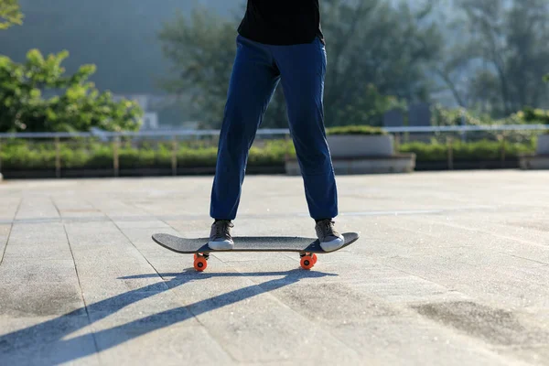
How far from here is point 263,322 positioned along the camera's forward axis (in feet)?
9.00

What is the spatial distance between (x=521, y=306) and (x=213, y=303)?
1.03 meters

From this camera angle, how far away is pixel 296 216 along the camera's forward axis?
713 cm

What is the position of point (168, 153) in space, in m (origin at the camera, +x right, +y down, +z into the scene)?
(-2.46, -0.69, 21.02)

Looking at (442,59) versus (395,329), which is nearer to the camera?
(395,329)

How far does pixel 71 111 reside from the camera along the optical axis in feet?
91.4

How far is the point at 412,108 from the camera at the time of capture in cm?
3428

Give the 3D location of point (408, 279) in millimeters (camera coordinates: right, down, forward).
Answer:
(531, 383, 3574)

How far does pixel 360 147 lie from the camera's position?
1869 cm

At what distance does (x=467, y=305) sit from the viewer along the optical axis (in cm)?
298

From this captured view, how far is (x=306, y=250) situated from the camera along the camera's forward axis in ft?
12.8

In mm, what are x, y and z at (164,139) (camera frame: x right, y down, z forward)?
(-2643, -1042, 21609)

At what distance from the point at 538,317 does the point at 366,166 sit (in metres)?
15.7

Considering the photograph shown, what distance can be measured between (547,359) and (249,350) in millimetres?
757

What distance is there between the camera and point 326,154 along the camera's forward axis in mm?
4016

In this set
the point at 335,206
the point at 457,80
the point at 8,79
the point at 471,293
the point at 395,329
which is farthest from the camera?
the point at 457,80

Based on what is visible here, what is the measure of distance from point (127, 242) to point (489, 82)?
198 feet

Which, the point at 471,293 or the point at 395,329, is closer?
the point at 395,329

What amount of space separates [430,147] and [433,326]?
63.8ft

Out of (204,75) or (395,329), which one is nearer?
(395,329)

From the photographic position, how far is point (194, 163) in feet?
68.3

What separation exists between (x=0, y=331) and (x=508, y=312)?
61.3 inches

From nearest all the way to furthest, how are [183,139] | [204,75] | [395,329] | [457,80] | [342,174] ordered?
[395,329] < [342,174] < [183,139] < [204,75] < [457,80]
